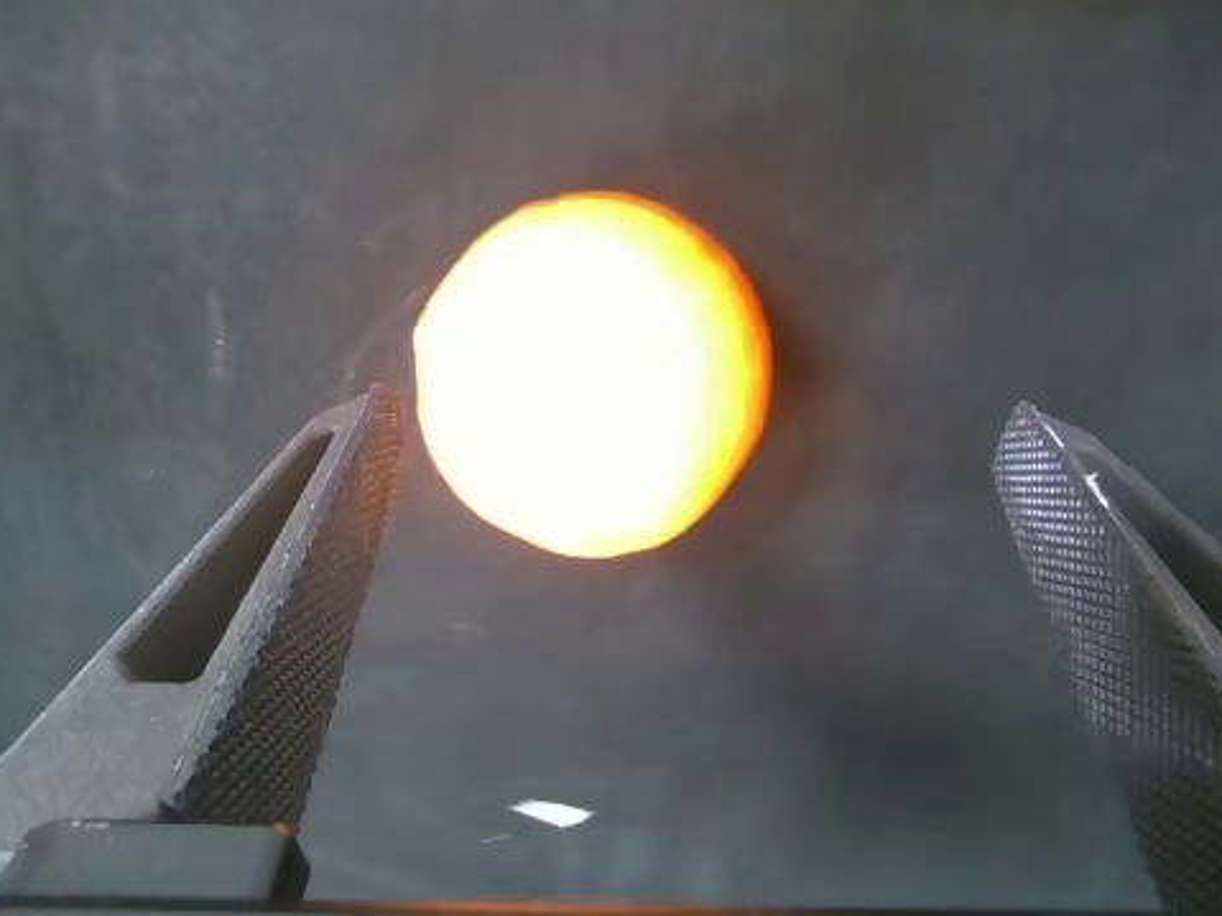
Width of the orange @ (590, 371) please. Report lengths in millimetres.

roughly 69 millimetres

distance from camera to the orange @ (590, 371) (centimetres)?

15.5 centimetres.

